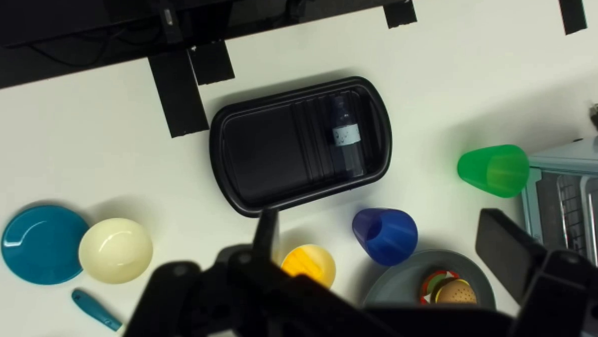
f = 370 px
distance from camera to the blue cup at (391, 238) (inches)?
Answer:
19.0
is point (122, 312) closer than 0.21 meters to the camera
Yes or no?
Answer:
no
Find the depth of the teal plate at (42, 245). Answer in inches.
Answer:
18.0
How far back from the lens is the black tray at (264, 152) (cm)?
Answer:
51.6
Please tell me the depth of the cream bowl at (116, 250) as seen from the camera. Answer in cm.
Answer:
47.1
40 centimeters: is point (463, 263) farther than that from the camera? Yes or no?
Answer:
yes
